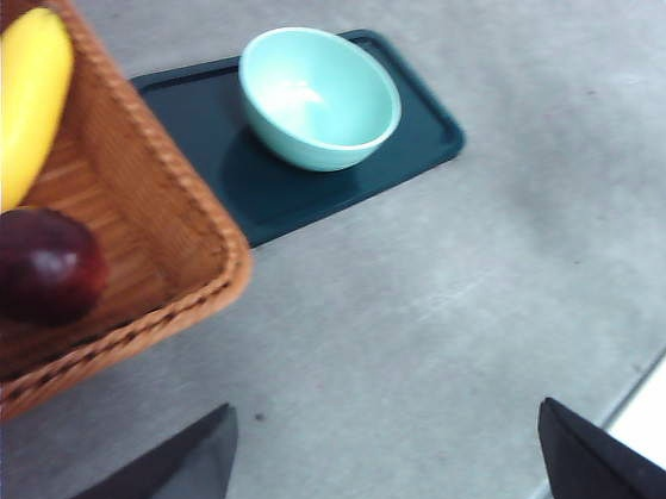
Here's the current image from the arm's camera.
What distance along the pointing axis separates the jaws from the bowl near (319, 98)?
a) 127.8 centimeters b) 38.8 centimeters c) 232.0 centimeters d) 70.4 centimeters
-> b)
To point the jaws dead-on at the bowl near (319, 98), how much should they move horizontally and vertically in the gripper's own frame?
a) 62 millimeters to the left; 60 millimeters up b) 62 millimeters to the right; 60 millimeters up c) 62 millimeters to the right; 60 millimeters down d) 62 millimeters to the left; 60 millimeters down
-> a)
